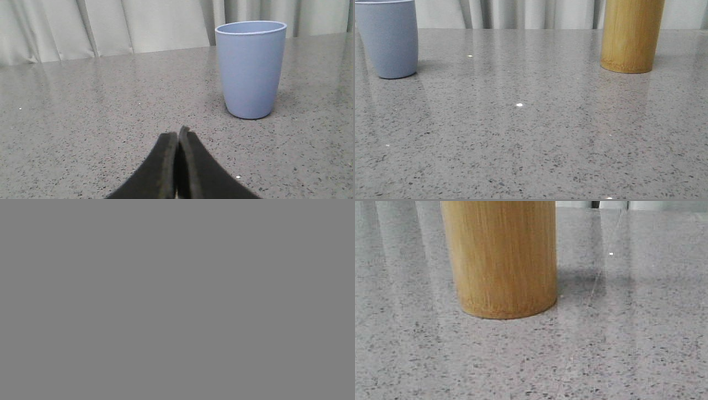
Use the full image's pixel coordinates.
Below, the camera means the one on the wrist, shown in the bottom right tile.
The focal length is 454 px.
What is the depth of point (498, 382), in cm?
26.7
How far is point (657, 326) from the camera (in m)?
0.33
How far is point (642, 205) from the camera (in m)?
0.65
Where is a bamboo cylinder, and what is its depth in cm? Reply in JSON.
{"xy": [496, 218], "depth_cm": 30.1}
